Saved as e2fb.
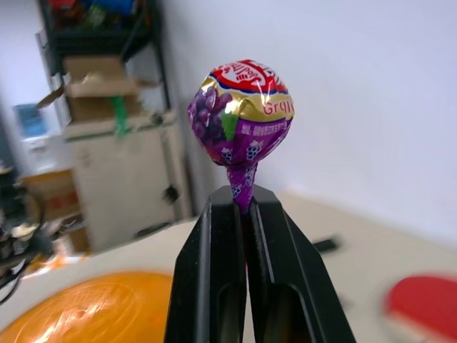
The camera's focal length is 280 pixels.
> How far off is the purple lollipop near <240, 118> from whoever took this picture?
about 7.1 centimeters
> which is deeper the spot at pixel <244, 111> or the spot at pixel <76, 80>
the spot at pixel <76, 80>
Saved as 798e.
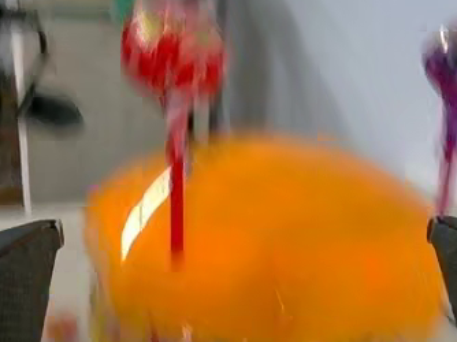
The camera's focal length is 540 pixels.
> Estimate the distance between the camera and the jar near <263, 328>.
about 15.8 centimeters
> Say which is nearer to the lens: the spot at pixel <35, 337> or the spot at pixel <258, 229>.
the spot at pixel <35, 337>
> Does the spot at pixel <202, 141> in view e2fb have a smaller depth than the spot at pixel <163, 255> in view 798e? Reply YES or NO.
YES
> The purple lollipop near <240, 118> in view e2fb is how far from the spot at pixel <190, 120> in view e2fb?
about 1.7 centimeters
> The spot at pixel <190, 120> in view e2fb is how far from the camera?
about 8.2 centimeters
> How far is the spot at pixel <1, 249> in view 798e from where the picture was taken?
about 7.8 centimeters
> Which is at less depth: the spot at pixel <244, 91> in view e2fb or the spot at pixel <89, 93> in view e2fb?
the spot at pixel <244, 91> in view e2fb
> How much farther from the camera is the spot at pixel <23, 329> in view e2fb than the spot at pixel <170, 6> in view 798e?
2.8 centimeters
